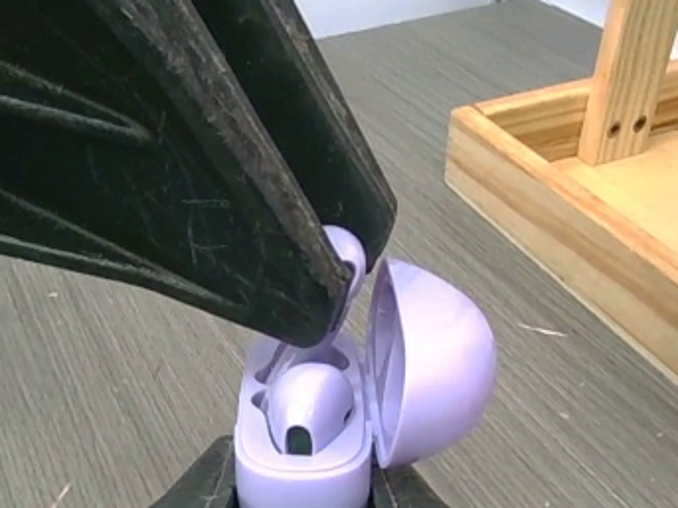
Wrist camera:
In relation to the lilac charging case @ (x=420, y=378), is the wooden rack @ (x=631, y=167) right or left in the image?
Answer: Right
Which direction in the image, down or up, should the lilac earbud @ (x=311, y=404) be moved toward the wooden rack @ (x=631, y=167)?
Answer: Up
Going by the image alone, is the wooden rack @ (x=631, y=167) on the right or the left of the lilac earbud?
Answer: Right
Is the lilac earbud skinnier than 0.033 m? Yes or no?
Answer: Yes
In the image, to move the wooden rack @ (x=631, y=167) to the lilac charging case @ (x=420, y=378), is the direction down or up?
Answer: Down
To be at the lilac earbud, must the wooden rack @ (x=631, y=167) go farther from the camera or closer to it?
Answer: Closer
